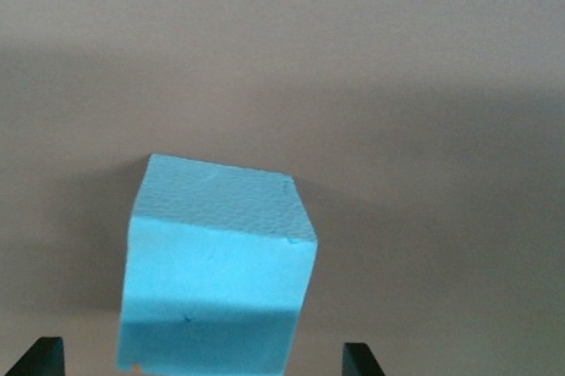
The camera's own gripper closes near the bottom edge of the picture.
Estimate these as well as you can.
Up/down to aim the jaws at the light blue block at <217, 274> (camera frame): Up.
